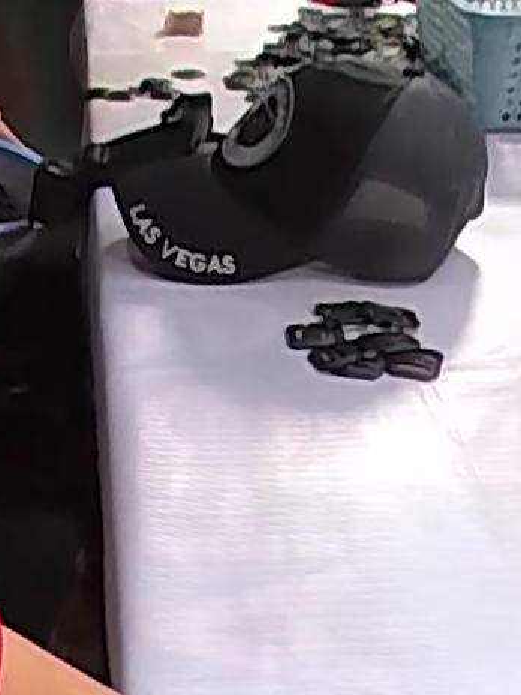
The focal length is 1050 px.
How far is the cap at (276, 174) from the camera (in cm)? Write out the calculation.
Endpoints: (114, 179), (487, 174)
Real size: about 26.5 cm
Size in the image = sqrt((487 - 114)^2 + (179 - 174)^2) = 373 px
Distance = focal length * real size / size in the image = 1050 * 26.5 / 373 = 74.6 cm
